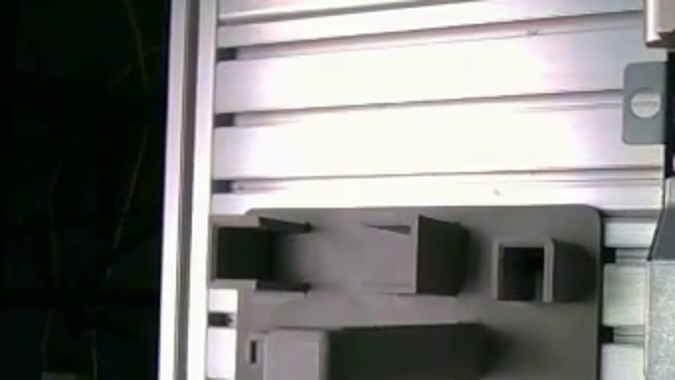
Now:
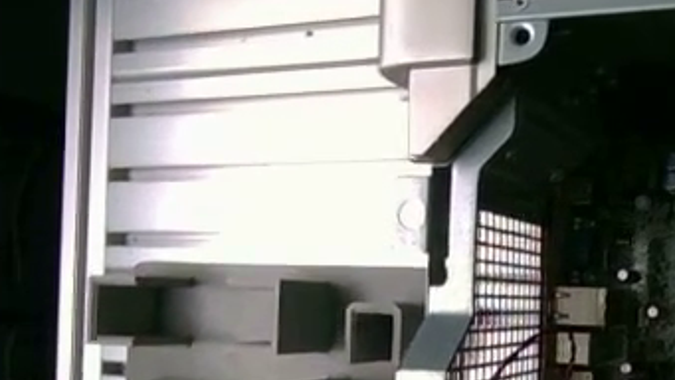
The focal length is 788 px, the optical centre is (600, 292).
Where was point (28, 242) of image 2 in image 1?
[61, 229]
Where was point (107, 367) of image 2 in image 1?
[213, 318]
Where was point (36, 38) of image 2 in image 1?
[69, 24]
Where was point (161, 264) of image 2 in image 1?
[272, 210]
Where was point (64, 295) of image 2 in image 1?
[168, 245]
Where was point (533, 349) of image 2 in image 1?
out of view
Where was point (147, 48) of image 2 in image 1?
out of view
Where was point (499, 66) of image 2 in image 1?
out of view
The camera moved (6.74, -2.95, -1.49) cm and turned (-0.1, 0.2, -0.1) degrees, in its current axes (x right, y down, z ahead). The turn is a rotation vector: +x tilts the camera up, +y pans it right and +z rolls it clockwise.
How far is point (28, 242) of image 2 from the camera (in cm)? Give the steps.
Same point in image 1: (61, 229)
Lens distortion: too large to triangulate
Estimated depth: about 157.3 cm
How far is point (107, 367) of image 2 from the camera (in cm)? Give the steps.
Same point in image 1: (213, 318)
Lens distortion: small
With the camera's turn undone = (213, 318) rotated by (0.1, -0.2, 0.1) degrees = (210, 316)
Parallax in x = 210 - 107 = 103 px
Pixels from centre = 210 - 600 = -390 px
Depth = (focal length * move right - pixels from centre * move ahead) / parallax = (788 * 6.74 - (-390) * (-1.49)) / 103 = (5311.12 - 581.1) / 103 = 4730.02 / 103 = 45.9 cm
